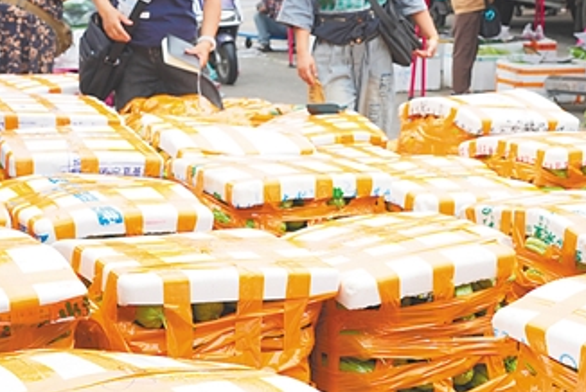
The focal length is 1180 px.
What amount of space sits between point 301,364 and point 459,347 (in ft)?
1.46

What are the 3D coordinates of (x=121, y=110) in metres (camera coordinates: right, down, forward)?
(-0.85, -0.42, 5.95)

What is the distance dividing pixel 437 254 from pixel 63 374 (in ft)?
3.95

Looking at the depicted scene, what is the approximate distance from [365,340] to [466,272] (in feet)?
1.03

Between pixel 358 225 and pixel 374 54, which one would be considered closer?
pixel 358 225

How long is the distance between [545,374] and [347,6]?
4.02 m

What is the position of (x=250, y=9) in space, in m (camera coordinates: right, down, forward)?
(-1.01, -4.50, 28.81)

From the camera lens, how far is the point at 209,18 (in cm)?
581

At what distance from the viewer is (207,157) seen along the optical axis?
4.16 meters

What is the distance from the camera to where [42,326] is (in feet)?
9.02

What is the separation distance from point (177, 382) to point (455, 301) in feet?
3.71

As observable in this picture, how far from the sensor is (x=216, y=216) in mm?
3767

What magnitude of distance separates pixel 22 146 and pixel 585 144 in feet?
6.75

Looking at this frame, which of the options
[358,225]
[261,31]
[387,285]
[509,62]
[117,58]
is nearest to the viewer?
[387,285]

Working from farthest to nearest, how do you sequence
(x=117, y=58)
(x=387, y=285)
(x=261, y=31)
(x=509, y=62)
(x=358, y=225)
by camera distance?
(x=261, y=31), (x=509, y=62), (x=117, y=58), (x=358, y=225), (x=387, y=285)

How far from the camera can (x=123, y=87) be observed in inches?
235

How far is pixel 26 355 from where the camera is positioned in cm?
224

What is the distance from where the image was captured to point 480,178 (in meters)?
4.13

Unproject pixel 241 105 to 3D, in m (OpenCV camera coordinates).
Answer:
(-0.27, -0.48, 6.31)

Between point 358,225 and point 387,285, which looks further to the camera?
point 358,225

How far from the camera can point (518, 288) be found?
3367 mm

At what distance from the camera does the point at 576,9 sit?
63.6ft

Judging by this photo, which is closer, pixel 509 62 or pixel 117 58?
pixel 117 58
